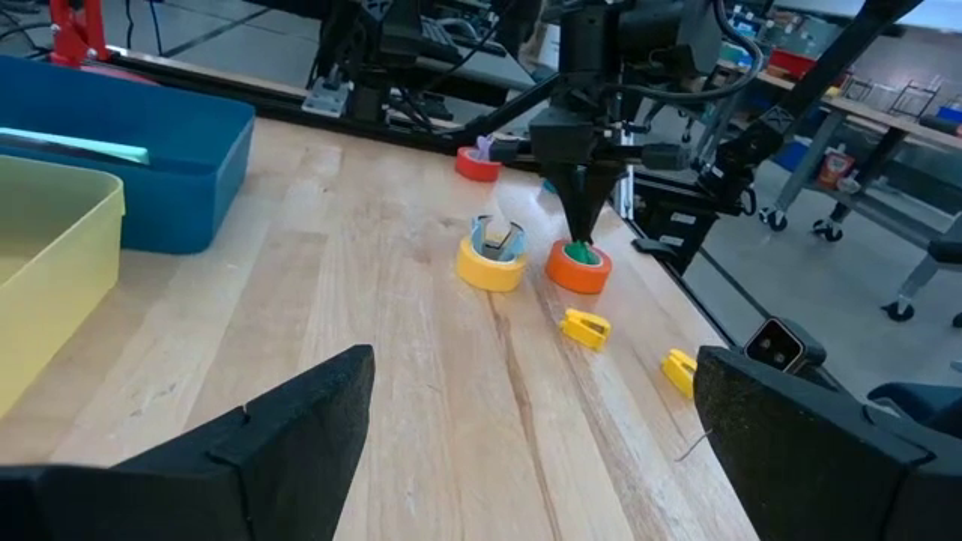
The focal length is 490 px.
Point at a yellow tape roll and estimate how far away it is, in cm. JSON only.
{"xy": [489, 275], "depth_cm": 42.1}
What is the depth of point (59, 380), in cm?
24.7
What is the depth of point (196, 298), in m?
0.324
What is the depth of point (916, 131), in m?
2.807
